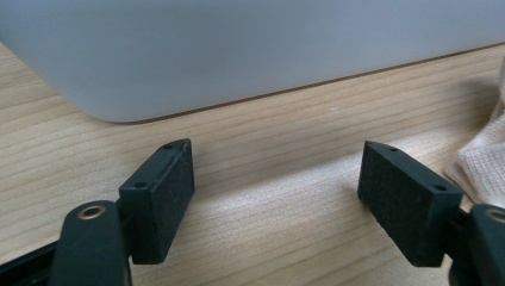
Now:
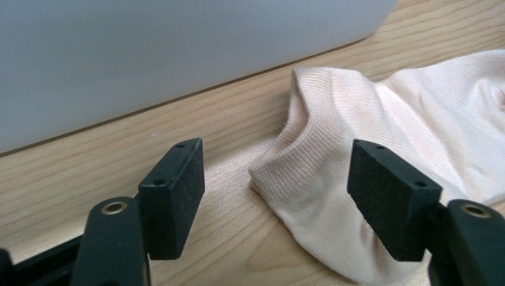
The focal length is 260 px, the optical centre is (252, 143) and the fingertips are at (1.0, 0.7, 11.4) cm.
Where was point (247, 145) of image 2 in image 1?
[431, 132]
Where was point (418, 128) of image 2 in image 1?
out of view
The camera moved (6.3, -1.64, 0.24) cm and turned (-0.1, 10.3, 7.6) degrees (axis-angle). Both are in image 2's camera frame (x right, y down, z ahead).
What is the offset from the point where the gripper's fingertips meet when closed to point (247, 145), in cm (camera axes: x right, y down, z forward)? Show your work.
Same point in image 1: (431, 132)
Lens distortion: small
Corrected for the turn = (431, 132) rotated by (0.1, -10.3, -7.6) degrees = (367, 114)
Shift in x = 367 - 247 = 120 px
Pixels from centre = 367 - 252 = 115 px
Depth = (focal length * move right - pixels from centre * move ahead) / shift = (260 * 6.3 - 115 * 0.24) / 120 = (1638 - 27.6) / 120 = 1610.4 / 120 = 13.4 cm
Right of the camera = (x - centre x) * depth / focal length = (247 - 252) * 13.4 / 260 = -0.3 cm
Down from the camera = (y - centre y) * depth / focal length = (145 - 143) * 13.4 / 260 = 0.1 cm
From the fingertips = (right, down, depth) - fingertips = (-0.3, 0.1, 13.4) - (1.0, 0.7, 11.4) = (-1.3, -0.6, 2.0) cm
Between the fingers? no
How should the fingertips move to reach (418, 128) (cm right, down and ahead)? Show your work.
Same point in image 1: out of view, so can't triangulate
Depth: about 13.8 cm
Right of the camera = (x - centre x) * depth / focal length = (418 - 252) * 13.8 / 260 = 8.8 cm
Down from the camera = (y - centre y) * depth / focal length = (128 - 143) * 13.8 / 260 = -0.8 cm
From the fingertips = (right, down, depth) - fingertips = (8.8, -0.8, 13.8) - (1.0, 0.7, 11.4) = (7.8, -1.5, 2.4) cm
Between the fingers? no
